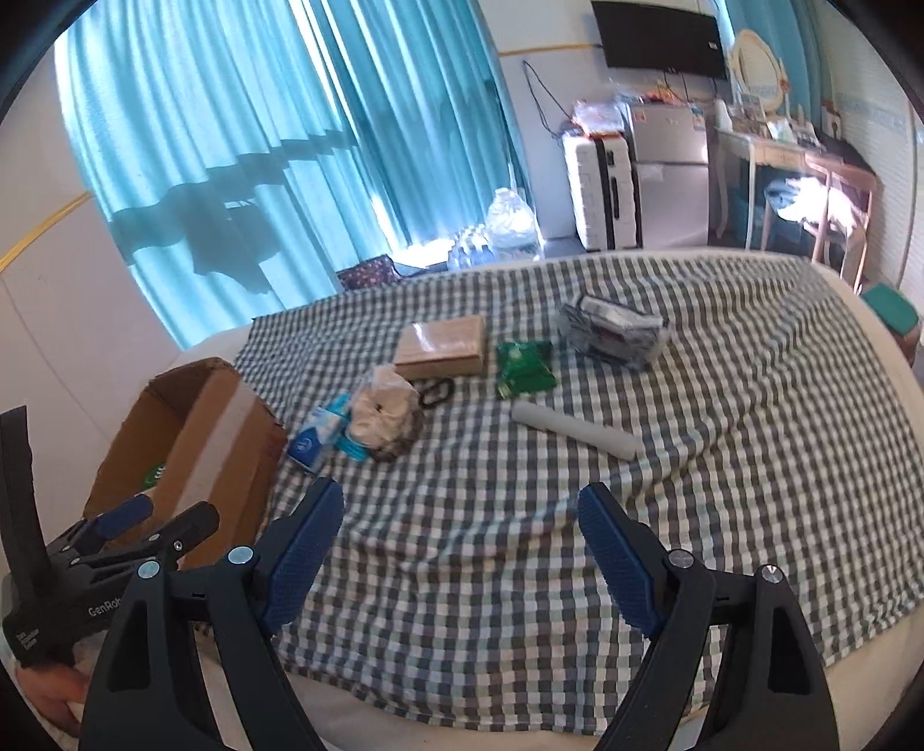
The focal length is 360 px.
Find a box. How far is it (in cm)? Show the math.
Pixel: (438, 348)
Opposite edges: (395, 352), (484, 344)
Size in the image = sqrt((484 - 395)^2 + (352 - 344)^2) = 89 px
Real size: about 10.9 cm
Distance = focal length * real size / size in the image = 360 * 10.9 / 89 = 44.1 cm
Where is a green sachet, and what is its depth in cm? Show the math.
Pixel: (524, 363)
Opposite edges: (521, 341), (527, 392)
Size in the image = sqrt((527 - 521)^2 + (392 - 341)^2) = 51 px
Real size: about 5.7 cm
Distance = focal length * real size / size in the image = 360 * 5.7 / 51 = 40.2 cm
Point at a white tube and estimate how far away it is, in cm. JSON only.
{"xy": [614, 442], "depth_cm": 30.2}
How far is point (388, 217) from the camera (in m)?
2.044
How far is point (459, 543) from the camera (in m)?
0.277
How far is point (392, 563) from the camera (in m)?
0.289
